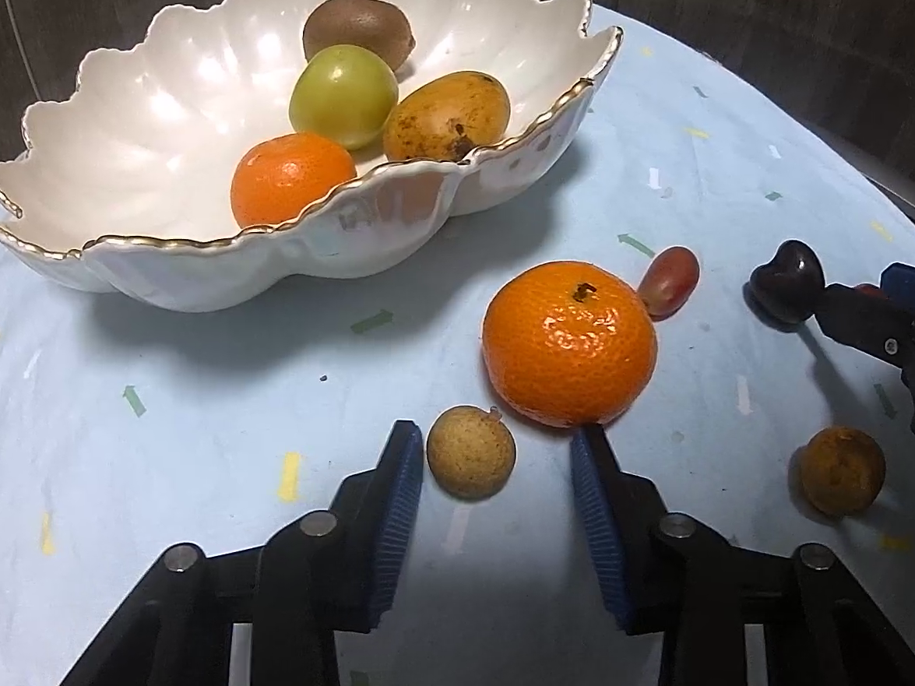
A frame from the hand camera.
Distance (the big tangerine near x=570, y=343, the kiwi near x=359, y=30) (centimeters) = 20.5
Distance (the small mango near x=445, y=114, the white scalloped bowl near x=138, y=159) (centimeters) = 17.6
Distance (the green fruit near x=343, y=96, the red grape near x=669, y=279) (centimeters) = 14.1
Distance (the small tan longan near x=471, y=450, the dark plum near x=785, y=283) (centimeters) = 11.9
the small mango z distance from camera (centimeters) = 15.5
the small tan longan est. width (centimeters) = 2.2
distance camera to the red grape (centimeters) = 15.1
